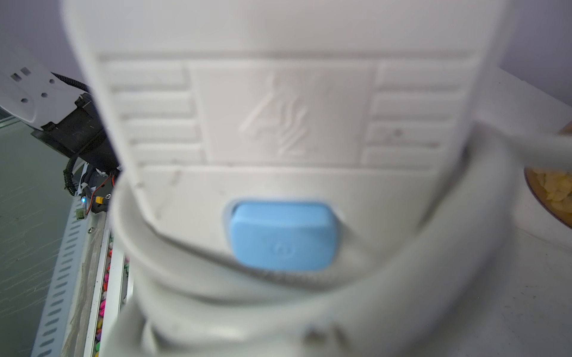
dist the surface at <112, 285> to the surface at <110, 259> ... 4.2 centimetres
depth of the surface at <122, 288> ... 28.4 centimetres
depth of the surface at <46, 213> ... 36.9 centimetres
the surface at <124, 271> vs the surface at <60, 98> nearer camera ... The surface at <60, 98>
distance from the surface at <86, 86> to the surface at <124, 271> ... 25.2 centimetres
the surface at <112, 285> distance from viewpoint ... 28.9 centimetres
